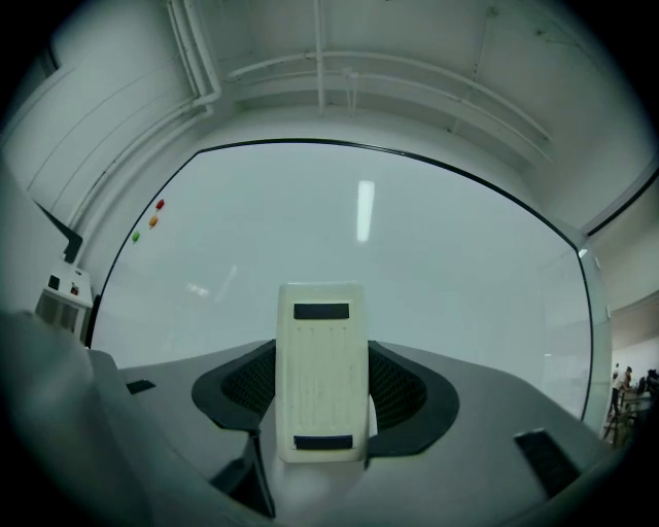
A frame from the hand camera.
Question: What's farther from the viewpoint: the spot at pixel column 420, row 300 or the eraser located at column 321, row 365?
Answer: Between the spot at pixel column 420, row 300 and the eraser located at column 321, row 365, the more distant from the lens is the spot at pixel column 420, row 300.

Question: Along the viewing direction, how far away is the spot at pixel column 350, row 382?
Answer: Relative to the camera, the spot at pixel column 350, row 382 sits at a depth of 2.9 inches.

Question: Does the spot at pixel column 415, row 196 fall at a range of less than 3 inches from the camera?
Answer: no

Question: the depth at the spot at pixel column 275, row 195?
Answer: The depth of the spot at pixel column 275, row 195 is 8.5 inches.

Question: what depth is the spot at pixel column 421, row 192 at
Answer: The distance between the lens and the spot at pixel column 421, row 192 is 7.7 inches.

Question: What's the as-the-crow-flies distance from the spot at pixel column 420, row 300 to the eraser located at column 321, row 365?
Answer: The direct distance between the spot at pixel column 420, row 300 and the eraser located at column 321, row 365 works out to 4.4 inches.

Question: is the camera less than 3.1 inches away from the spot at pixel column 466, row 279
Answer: no

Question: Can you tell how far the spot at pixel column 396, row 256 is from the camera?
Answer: The estimated depth of the spot at pixel column 396, row 256 from the camera is 6.2 inches.

